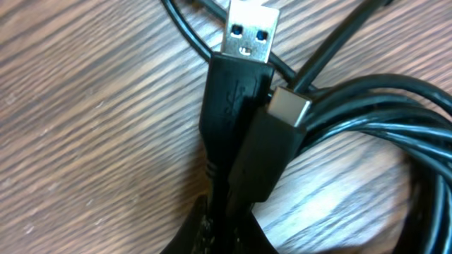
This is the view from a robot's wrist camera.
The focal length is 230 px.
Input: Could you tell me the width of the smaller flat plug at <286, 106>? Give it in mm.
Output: 13 mm
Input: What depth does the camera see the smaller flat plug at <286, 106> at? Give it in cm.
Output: 6.0 cm
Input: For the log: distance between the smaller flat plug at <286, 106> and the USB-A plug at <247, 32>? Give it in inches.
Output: 0.9 in
